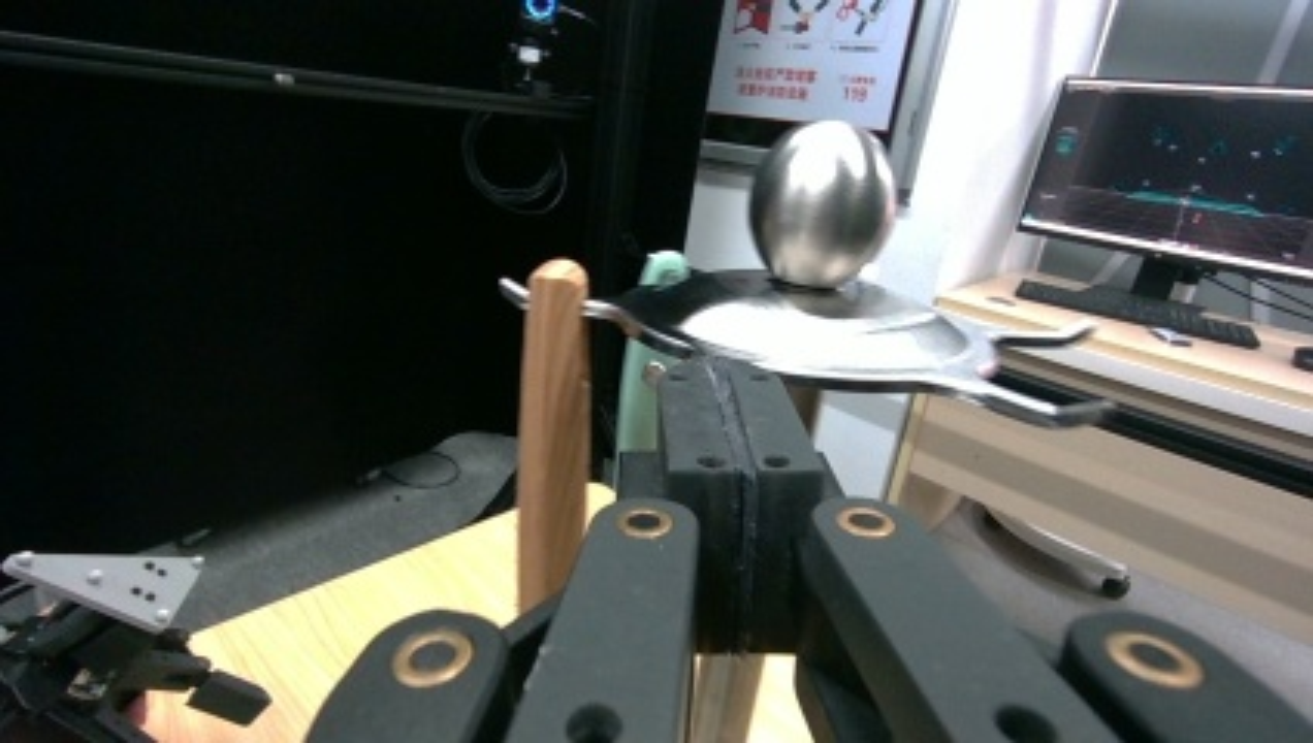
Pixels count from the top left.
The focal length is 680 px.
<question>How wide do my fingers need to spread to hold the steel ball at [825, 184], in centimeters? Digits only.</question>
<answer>3</answer>
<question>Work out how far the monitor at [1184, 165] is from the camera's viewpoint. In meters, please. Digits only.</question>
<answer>1.41</answer>
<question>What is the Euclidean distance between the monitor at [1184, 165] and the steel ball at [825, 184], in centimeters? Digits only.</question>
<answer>171</answer>
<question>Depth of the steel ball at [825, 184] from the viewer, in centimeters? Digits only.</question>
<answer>14</answer>
